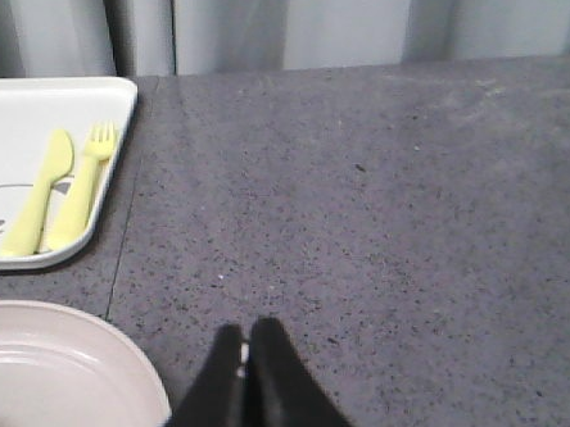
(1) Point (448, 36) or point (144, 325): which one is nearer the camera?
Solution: point (144, 325)
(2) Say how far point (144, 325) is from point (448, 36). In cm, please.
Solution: 47.2
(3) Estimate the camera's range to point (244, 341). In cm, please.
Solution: 11.1
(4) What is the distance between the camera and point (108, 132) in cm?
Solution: 50.6
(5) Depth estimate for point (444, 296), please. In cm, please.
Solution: 37.1
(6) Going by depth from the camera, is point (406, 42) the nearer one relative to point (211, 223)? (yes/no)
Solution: No.
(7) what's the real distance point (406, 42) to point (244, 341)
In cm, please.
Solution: 58.3
